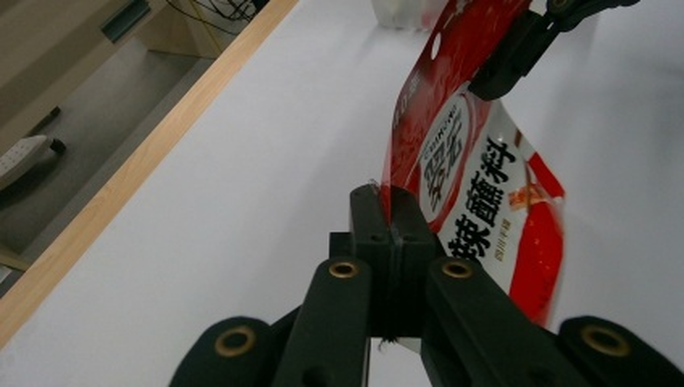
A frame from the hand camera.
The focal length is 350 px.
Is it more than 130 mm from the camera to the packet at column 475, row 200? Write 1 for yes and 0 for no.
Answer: 1
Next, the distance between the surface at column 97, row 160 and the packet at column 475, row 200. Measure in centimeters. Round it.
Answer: Approximately 169 cm.
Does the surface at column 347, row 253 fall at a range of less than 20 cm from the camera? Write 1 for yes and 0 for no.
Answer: 1
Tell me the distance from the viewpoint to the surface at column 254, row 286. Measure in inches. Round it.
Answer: Around 12 in.
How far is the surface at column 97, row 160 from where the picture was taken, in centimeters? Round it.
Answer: Roughly 147 cm from the viewpoint.
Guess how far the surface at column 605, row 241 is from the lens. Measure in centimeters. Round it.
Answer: Maybe 24 cm.
